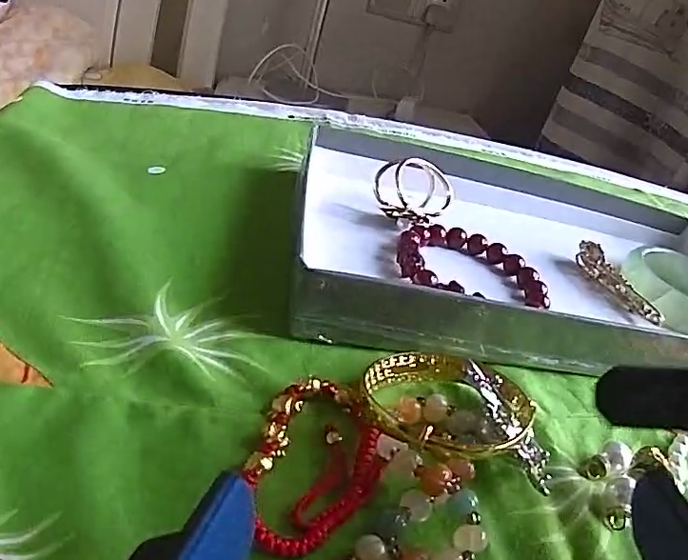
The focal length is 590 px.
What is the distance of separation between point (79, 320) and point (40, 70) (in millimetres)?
730

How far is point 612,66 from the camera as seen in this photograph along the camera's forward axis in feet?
2.727

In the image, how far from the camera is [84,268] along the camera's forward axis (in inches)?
9.24

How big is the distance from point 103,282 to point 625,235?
1.132 ft

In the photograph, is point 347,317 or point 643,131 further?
point 643,131

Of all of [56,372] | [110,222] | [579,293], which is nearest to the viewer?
[56,372]

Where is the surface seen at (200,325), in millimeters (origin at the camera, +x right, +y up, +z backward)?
(-56, -17, -222)

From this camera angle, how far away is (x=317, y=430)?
0.190m

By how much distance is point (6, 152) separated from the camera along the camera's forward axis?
307 mm

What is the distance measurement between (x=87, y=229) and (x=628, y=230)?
0.352m

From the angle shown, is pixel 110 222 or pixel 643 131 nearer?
pixel 110 222

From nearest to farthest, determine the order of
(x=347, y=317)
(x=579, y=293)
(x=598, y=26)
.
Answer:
(x=347, y=317)
(x=579, y=293)
(x=598, y=26)

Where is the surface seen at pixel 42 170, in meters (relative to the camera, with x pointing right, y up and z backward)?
(-0.171, 0.063, -0.295)

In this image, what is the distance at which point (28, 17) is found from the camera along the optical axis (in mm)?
827

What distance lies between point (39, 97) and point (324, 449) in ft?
1.164

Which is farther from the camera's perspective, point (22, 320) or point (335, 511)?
point (22, 320)

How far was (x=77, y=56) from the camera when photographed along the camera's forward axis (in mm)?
863

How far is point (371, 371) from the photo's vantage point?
21.0 cm

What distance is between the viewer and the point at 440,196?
368mm

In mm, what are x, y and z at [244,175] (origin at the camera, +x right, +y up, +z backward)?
(-61, 63, -347)

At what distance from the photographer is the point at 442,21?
1.058 meters

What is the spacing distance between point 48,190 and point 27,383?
141 millimetres

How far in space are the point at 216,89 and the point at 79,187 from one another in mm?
794
